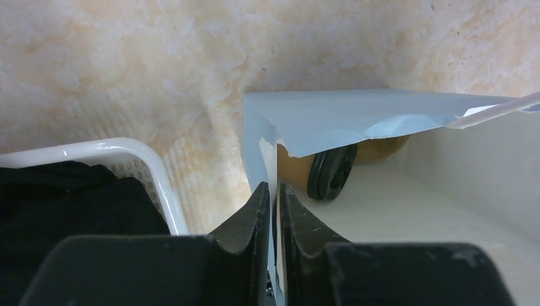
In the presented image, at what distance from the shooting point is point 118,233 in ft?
0.96

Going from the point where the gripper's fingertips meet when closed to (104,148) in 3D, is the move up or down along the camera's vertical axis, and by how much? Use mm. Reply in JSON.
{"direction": "up", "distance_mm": 23}

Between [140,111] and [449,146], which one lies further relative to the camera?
[140,111]

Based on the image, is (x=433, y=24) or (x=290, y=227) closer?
(x=290, y=227)

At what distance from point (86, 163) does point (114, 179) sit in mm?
35

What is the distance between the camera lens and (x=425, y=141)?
32.6cm

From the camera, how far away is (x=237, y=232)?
0.08 metres

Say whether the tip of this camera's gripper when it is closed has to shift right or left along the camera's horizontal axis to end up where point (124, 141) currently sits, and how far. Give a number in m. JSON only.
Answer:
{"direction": "left", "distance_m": 0.136}

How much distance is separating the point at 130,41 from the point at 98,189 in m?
0.17

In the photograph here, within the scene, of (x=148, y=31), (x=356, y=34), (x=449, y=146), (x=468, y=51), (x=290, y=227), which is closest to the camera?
(x=290, y=227)

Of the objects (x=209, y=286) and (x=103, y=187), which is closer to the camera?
(x=209, y=286)

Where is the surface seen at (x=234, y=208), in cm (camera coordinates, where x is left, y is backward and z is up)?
(5.8, -39.8, -8.0)

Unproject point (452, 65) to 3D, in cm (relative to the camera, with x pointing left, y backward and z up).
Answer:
(-25.6, -39.2, 12.5)

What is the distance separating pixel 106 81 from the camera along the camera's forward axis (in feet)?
1.06

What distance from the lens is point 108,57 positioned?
0.32 m

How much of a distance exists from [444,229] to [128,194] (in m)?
0.33

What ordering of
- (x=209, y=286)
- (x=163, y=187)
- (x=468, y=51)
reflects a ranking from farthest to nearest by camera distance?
(x=468, y=51), (x=163, y=187), (x=209, y=286)

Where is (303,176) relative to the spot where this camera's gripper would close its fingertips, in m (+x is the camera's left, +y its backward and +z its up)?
(-0.030, -0.134, -0.004)

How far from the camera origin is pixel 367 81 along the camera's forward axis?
378 millimetres

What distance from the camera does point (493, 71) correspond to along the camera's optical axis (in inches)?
15.96

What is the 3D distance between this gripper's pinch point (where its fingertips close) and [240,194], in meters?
0.25

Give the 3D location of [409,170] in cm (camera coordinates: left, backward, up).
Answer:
(-17.4, -35.4, -2.3)

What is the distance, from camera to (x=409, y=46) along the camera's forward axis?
1.226 feet

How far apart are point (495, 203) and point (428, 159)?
0.09 meters

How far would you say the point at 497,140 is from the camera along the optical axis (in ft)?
0.78

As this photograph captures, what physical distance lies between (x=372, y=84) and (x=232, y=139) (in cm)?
20.6

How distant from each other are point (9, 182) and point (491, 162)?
42.2 cm
